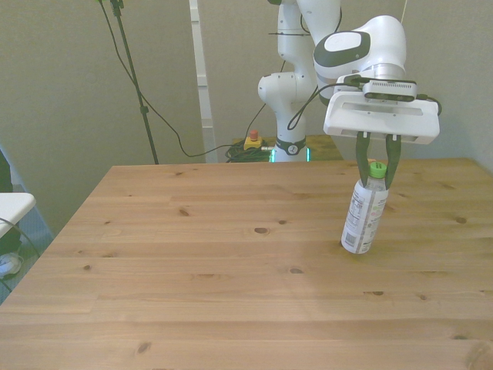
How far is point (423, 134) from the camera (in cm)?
52.2
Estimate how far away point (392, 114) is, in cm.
53.9
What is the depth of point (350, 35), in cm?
57.5
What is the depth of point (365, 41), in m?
0.565
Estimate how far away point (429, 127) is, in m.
0.523
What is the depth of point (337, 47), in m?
0.578
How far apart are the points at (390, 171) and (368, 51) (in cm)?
23.5
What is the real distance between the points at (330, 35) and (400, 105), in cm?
19.6
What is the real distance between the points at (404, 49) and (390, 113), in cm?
13.0
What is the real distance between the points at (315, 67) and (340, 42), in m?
0.065
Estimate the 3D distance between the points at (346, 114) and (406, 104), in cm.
10.7
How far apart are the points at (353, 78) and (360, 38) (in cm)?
8.2
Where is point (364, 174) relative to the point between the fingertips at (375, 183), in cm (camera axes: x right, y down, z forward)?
-2.0, -1.6, -0.4
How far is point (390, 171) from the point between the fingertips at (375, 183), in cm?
3.2
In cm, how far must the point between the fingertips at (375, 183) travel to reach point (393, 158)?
5.4
